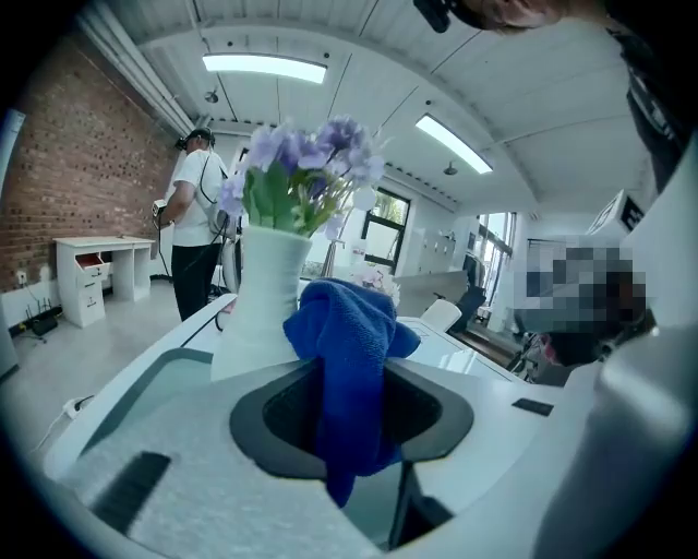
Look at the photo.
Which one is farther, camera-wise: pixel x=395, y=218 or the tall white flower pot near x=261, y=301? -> Pixel x=395, y=218.
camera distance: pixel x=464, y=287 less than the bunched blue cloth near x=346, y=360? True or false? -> False.
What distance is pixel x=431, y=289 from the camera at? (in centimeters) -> About 274.5 cm.
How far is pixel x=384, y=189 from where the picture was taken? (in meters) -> About 3.128 m.
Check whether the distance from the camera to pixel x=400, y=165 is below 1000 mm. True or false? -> False.
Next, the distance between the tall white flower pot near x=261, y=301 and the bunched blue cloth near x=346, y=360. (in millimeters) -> About 79 mm.
